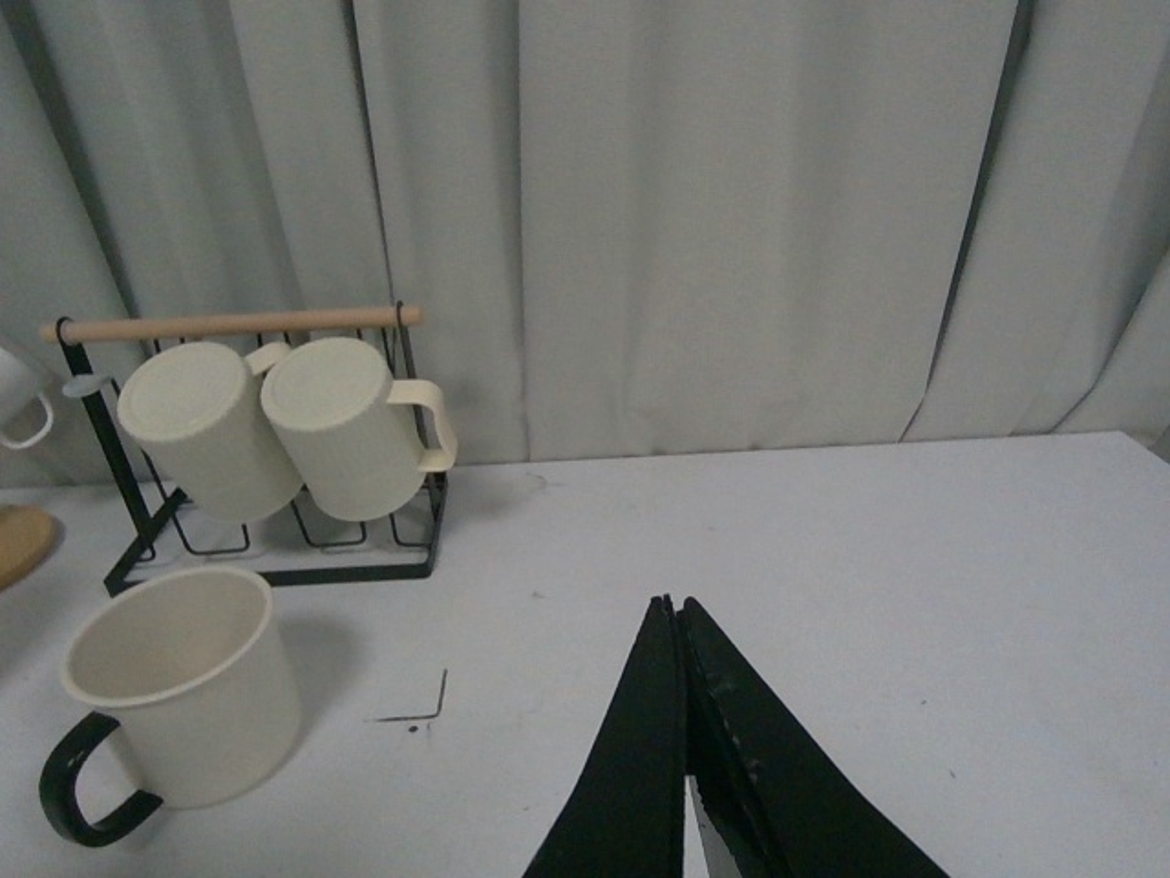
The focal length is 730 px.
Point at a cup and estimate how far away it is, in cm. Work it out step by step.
Pixel: (180, 666)
Endpoints: (118, 596), (197, 805)
Span in the image = √((197 − 118)² + (805 − 596)²) = 223 px
True span ≈ 11.2 cm
Depth = focal length × true span / span in the image = 730 × 11.2 / 223 = 36.7 cm
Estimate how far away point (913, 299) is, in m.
0.55
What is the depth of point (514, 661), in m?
0.44
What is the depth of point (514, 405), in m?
0.60
